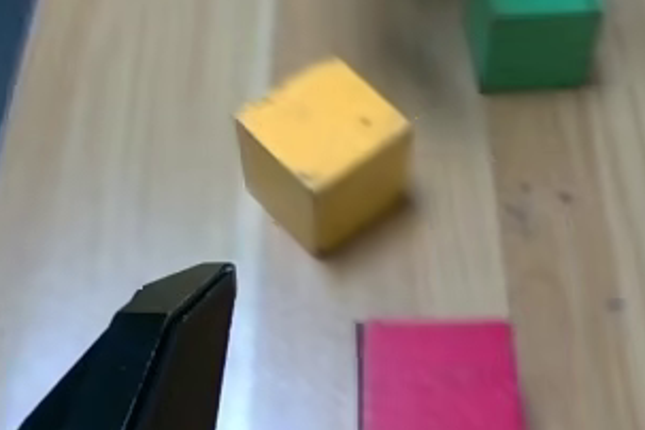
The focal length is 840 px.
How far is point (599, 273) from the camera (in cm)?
27.7
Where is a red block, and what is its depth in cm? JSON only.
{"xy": [441, 411], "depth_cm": 21.0}
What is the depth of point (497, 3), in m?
0.288
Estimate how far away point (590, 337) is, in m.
0.265
